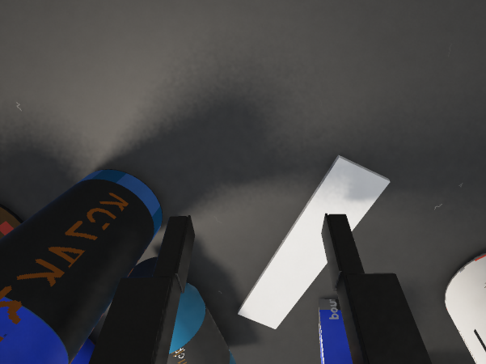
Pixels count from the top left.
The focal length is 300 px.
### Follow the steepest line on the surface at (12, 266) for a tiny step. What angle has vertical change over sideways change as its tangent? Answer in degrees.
90

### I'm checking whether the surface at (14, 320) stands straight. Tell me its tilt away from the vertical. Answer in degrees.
0

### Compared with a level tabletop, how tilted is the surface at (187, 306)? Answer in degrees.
79

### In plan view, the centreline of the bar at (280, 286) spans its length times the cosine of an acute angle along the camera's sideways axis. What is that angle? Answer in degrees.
67

